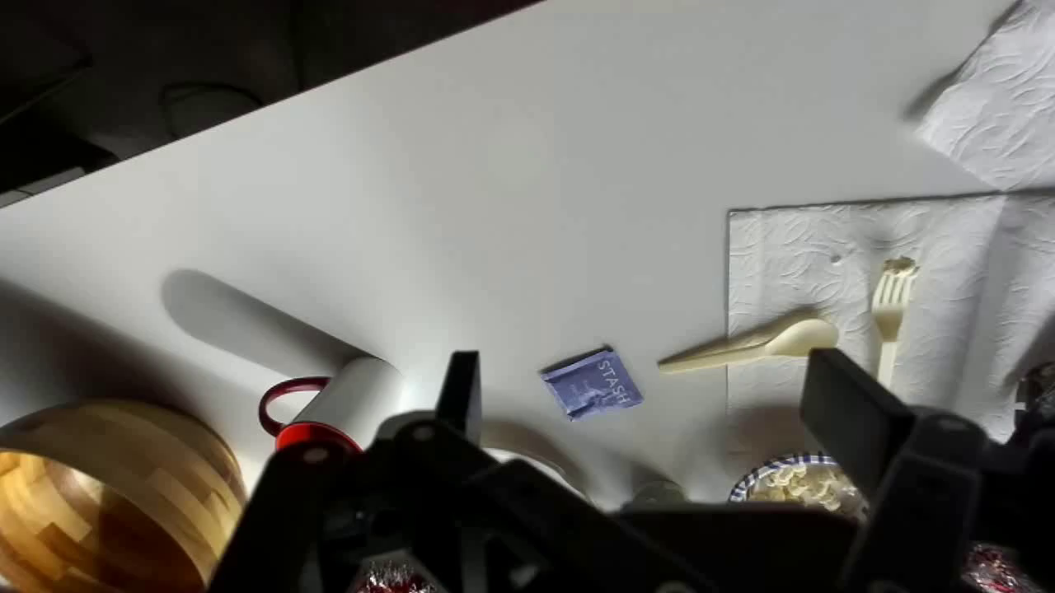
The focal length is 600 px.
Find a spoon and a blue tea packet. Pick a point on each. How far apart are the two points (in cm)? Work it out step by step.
Spoon: pixel (754, 349), depth ≈ 50.1 cm
Blue tea packet: pixel (593, 384), depth ≈ 55.9 cm
Offset across the image ≈ 13.3 cm
Depth offset = 55.9 - 50.1 = 5.8 cm
Straight-line distance = √(offset across the image² + depth offset²) = √(13.3² + 5.8²) = 14.5 cm
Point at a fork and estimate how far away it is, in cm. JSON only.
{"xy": [890, 308], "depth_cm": 46.1}
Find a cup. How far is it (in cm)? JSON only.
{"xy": [354, 404], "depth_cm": 53.5}
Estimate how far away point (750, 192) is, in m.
0.45
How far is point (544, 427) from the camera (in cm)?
60.5
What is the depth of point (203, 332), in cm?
63.2
